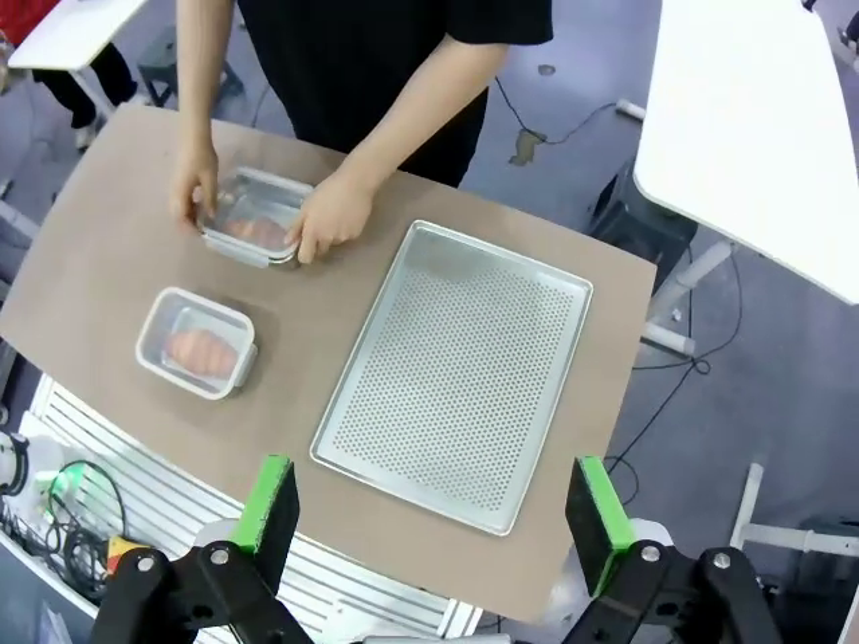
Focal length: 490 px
Using the wrist camera's axes, express the position of the croissant at [204, 354] relative to the perforated metal tray at [436, 419] as left/right, up/down and forward/back distances.
0.365 m left; 0.090 m up; 0.017 m forward
Is the perforated metal tray at [436, 419] under 0.2 m wide?
no
